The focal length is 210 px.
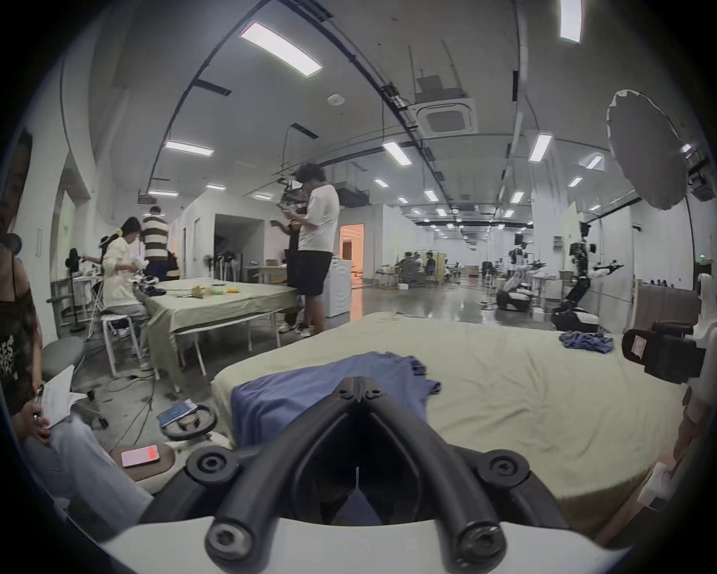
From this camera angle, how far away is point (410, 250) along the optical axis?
8.070 m

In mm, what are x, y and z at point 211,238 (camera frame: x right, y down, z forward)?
(-4402, -1477, 5246)

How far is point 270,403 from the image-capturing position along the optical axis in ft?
1.303

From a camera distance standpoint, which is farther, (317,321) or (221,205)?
(221,205)

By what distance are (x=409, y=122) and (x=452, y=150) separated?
3.771 metres

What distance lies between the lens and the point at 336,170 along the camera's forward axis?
7.768m

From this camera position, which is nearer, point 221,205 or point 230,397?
point 230,397

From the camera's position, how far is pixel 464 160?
6327mm

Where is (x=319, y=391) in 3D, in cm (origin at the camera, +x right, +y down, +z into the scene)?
(-9.6, 25.1, 47.0)

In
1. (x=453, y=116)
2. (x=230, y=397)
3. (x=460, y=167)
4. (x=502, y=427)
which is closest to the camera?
(x=502, y=427)

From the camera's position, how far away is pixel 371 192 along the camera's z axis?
26.884 feet

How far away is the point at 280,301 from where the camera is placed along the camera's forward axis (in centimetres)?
163.3

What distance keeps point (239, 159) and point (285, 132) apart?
251.1cm

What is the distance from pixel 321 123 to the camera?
530.1 cm

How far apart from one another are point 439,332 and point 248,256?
7698 mm

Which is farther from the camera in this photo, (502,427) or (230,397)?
(230,397)

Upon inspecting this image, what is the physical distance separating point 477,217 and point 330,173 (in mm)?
6322

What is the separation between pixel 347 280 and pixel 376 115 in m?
5.077

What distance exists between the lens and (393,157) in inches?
176.42

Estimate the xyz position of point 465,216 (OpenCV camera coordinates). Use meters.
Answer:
(4.473, -3.006, 7.889)

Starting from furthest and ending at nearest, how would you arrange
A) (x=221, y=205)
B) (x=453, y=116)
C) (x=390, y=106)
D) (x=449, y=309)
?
(x=221, y=205) → (x=449, y=309) → (x=390, y=106) → (x=453, y=116)

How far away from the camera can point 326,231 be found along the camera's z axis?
66.56 inches

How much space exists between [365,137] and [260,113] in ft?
11.131
